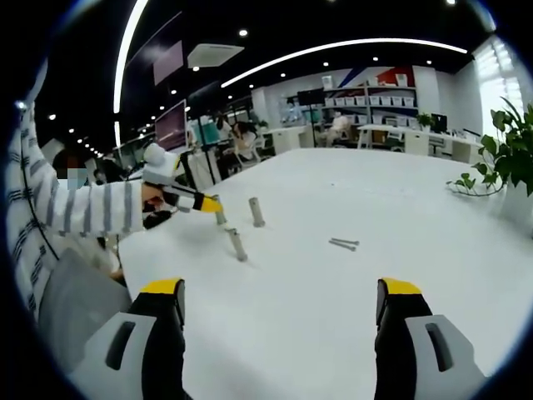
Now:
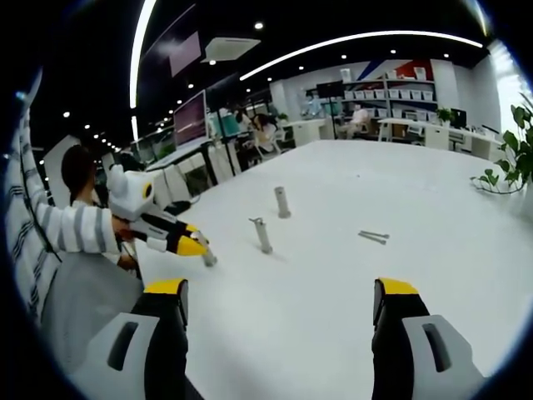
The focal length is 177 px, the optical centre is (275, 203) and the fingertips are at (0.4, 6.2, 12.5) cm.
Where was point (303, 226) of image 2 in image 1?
[277, 234]
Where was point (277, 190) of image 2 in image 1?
[251, 201]
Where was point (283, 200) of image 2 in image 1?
[257, 210]
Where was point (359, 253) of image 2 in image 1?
[331, 261]
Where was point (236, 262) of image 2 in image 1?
[212, 270]
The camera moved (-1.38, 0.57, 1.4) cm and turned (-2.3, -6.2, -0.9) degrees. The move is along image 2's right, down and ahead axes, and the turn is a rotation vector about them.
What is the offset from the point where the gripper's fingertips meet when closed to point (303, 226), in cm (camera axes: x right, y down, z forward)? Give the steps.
Match in image 1: (277, 234)
Lens distortion: small
With the camera's turn undone = (277, 234) rotated by (2.3, 6.2, 0.9) degrees = (296, 227)
Shift in x = 296 - 303 = -7 px, too small to triangulate
Estimated depth ≈ 33.6 cm
Right of the camera = (x - centre x) · depth / focal length = (303 - 275) · 33.6 / 177 = 5.3 cm
Down from the camera = (y - centre y) · depth / focal length = (226 - 203) · 33.6 / 177 = 4.4 cm
From the fingertips = (right, down, depth) - fingertips = (5.3, 4.4, 33.6) - (0.4, 6.2, 12.5) = (4.9, -1.8, 21.1) cm
Between the fingers? no
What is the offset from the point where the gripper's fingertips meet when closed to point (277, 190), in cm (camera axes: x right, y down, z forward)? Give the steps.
Match in image 1: (251, 201)
Lens distortion: small
With the camera's turn undone = (251, 201) rotated by (2.3, 6.2, 0.9) degrees = (270, 194)
Shift in x = 270 - 277 = -7 px, too small to triangulate
Estimated depth ≈ 34.9 cm
Right of the camera ≈ 0.5 cm
Down from the camera ≈ -2.7 cm
From the fingertips = (right, down, depth) - fingertips = (0.5, -2.7, 34.9) - (0.4, 6.2, 12.5) = (0.1, -8.9, 22.4) cm
Between the fingers? no
